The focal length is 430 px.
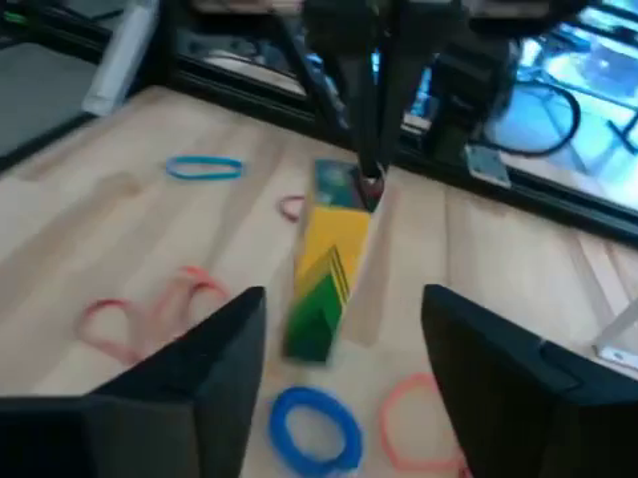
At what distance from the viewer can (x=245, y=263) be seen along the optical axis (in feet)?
1.087

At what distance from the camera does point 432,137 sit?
50.6cm

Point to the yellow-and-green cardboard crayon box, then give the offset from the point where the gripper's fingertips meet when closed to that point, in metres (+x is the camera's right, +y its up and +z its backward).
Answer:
(328,259), offset (-0.004, 0.008, -0.101)

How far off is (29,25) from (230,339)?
0.636m

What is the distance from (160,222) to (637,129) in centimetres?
455.4

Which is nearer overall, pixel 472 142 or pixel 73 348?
pixel 73 348

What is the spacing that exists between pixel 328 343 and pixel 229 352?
185 millimetres

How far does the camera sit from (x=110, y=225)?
1.066 ft

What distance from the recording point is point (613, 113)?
375.7 cm

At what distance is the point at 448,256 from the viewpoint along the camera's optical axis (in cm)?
40.8

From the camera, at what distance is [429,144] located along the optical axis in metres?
0.512

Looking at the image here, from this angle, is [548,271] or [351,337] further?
[548,271]

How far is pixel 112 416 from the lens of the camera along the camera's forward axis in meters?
0.037

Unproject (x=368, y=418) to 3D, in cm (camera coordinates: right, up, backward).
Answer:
(3.0, -10.7, -25.9)

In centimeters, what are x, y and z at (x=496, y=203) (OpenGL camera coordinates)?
(21.0, 4.2, -51.5)

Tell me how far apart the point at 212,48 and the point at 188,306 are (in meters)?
0.439

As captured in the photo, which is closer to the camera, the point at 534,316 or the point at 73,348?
the point at 73,348

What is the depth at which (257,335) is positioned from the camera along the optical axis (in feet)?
0.302
